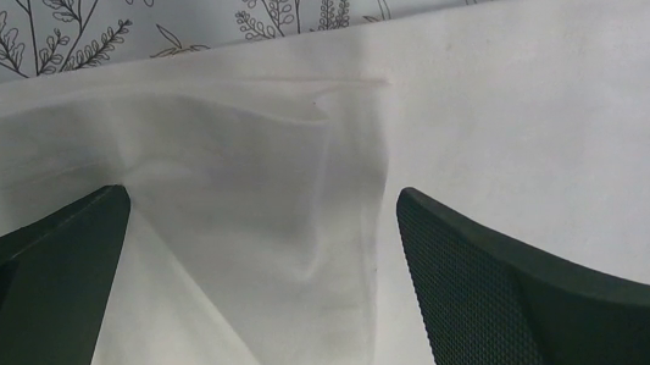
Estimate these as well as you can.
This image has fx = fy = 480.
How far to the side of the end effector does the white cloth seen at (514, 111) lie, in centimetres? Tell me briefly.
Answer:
From here, 8.8 centimetres to the right.
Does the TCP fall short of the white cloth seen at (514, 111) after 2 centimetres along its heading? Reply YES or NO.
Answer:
YES
